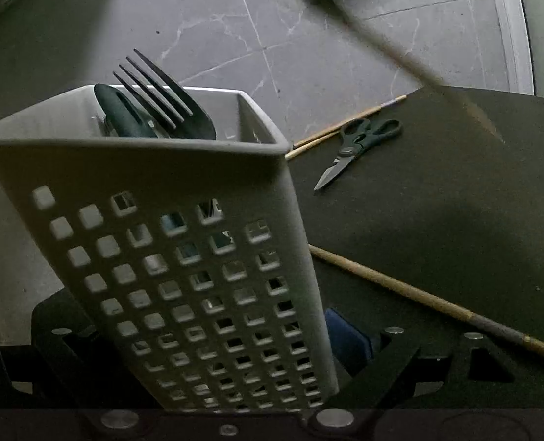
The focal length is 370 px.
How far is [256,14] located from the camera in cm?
39.6

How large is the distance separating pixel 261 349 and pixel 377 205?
0.766ft

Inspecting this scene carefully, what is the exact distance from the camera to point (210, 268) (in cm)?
9.7

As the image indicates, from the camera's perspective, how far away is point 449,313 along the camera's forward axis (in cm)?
19.6

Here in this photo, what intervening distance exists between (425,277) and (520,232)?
9.0 cm

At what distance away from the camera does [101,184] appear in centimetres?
7.9

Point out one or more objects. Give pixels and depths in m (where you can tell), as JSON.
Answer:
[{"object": "white perforated utensil caddy", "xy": [175, 260], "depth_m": 0.094}, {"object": "chopstick", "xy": [394, 54]}, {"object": "dark fork", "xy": [160, 94]}, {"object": "dark mat", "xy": [494, 206], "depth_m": 0.265}]

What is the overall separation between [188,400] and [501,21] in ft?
3.578

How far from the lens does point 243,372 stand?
0.388 ft

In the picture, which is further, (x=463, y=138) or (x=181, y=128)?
(x=463, y=138)

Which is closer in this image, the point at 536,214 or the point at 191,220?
the point at 191,220

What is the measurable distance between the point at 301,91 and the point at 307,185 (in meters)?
0.147

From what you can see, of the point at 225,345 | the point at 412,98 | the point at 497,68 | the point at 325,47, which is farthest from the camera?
the point at 497,68

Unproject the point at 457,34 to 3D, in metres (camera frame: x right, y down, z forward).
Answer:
(0.406, -0.389, 0.635)

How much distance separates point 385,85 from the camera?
544 millimetres

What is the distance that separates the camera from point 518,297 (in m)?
0.187

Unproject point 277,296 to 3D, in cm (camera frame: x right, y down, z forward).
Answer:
(0.2, 2.2, 10.5)

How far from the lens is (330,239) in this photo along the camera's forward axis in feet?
0.981
